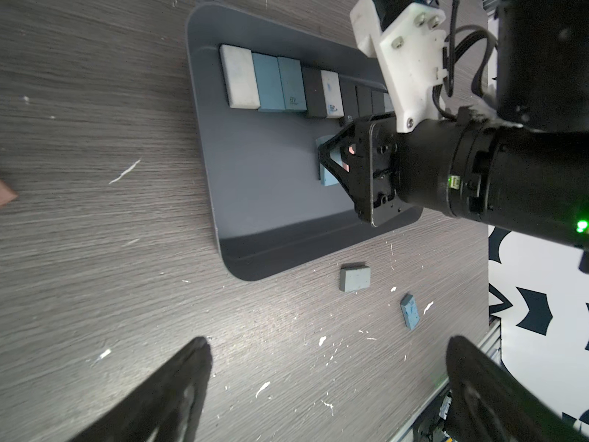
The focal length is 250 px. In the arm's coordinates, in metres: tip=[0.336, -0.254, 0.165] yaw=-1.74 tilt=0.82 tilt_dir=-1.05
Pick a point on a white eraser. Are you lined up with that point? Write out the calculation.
White eraser: at (237, 63)
Where the gripper would land if it went straight down: (213, 279)
Error right in the picture ~ 0.012 m
Error up in the picture ~ 0.167 m
Picture right, in the arm's axes = (cos(yaw), sin(yaw)) = (cos(-1.74), sin(-1.74)) = (-0.168, -0.986)
Picture up, in the arm's axes = (-sin(yaw), cos(yaw)) = (0.986, -0.168)
Move = error right * picture right + error up * picture up = 0.012 * (-0.168, -0.986) + 0.167 * (0.986, -0.168) = (0.163, -0.040) m
Target = tip + move = (0.336, -0.254) + (0.163, -0.040) = (0.499, -0.294) m
Distance to move = sqrt(0.163**2 + (-0.040)**2) = 0.168 m
Lined up (within 0.02 m)? 0.168 >= 0.02, so no
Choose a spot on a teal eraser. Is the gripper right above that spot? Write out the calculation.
Teal eraser: at (409, 310)
Where the gripper would land if it went straight down: (213, 279)
Error right in the picture ~ 0.286 m
Error up in the picture ~ -0.086 m
Picture right, in the arm's axes = (cos(yaw), sin(yaw)) = (cos(-1.74), sin(-1.74)) = (-0.168, -0.986)
Picture up, in the arm's axes = (-sin(yaw), cos(yaw)) = (0.986, -0.168)
Move = error right * picture right + error up * picture up = 0.286 * (-0.168, -0.986) + (-0.086) * (0.986, -0.168) = (-0.133, -0.268) m
Target = tip + move = (0.336, -0.254) + (-0.133, -0.268) = (0.203, -0.522) m
Distance to move = sqrt((-0.133)**2 + (-0.268)**2) = 0.299 m
Lined up (within 0.02 m)? 0.299 >= 0.02, so no
